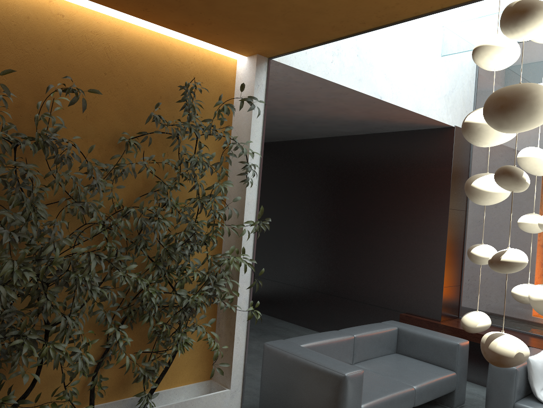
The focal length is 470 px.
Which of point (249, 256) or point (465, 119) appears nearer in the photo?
point (465, 119)

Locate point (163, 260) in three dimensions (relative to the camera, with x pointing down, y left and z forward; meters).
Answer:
(0.38, 0.74, 3.19)

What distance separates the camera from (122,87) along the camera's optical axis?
3.20 metres

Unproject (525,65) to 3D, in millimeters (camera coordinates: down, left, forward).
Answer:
(-1666, -3067, 5672)

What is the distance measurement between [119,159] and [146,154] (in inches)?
10.9

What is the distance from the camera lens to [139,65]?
10.7 feet

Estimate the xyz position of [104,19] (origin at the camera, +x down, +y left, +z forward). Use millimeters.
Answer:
(-1214, 1099, 3098)

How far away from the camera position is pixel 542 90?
3.50ft

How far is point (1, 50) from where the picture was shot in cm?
271

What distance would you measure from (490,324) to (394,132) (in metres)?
5.37

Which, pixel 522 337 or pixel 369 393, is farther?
pixel 522 337

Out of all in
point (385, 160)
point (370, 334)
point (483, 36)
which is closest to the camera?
point (370, 334)

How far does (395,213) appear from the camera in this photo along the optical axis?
249 inches

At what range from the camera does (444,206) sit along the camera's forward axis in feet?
19.1

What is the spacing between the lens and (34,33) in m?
2.82

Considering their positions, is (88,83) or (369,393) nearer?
(88,83)

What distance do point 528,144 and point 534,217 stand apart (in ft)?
15.9

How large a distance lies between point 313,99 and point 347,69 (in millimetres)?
661

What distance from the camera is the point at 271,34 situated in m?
3.23

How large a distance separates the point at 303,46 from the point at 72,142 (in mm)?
1733

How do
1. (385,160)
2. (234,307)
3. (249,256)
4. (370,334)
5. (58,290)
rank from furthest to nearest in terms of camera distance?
(385,160), (370,334), (249,256), (234,307), (58,290)

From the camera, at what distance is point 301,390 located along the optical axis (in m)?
3.67

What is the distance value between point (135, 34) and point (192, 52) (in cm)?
46
